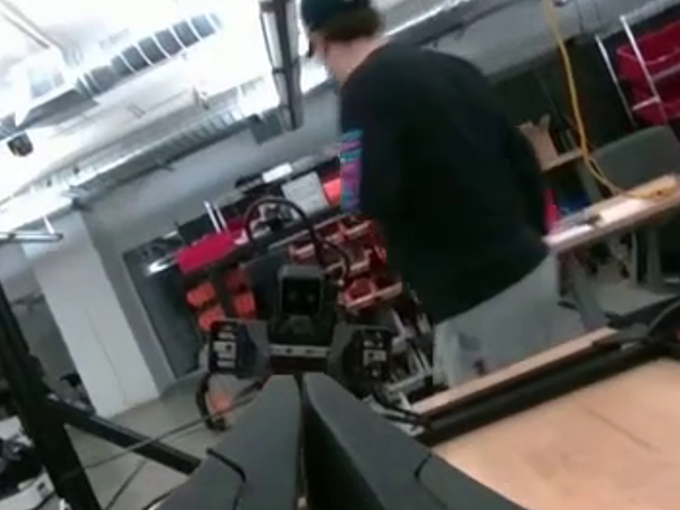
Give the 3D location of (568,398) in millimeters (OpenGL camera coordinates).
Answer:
(258, -167, -762)

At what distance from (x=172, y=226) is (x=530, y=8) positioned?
10.958 ft

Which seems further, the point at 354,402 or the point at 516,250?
the point at 516,250

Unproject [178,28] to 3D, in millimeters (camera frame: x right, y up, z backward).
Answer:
(-1117, 1563, -4273)

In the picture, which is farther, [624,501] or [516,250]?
[516,250]

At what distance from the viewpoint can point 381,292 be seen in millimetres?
2468

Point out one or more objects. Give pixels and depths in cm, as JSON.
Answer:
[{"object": "person", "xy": [445, 182], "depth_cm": 148.3}]

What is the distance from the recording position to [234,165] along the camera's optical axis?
5435 millimetres

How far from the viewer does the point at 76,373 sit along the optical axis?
17.182ft

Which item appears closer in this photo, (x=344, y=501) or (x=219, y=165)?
(x=344, y=501)

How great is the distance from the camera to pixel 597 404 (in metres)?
0.713

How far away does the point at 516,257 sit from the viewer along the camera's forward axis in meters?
1.494

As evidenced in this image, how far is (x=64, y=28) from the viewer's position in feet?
12.538

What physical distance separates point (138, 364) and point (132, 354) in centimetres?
10.1

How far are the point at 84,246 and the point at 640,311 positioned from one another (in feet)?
14.141

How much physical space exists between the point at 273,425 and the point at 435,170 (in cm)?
142.8

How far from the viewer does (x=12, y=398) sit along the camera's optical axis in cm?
73.8

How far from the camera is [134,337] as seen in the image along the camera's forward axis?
5324 millimetres
